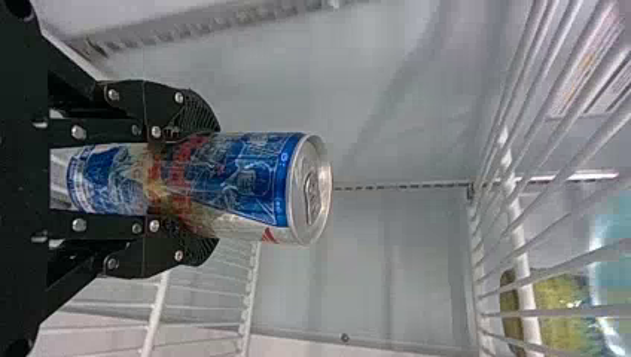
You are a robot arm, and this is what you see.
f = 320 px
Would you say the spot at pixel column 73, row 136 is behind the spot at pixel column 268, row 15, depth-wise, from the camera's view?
No
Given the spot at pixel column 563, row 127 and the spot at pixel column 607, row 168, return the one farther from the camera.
spot at pixel column 607, row 168
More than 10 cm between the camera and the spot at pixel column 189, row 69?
Yes
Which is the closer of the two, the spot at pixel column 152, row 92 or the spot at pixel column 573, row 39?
spot at pixel column 152, row 92
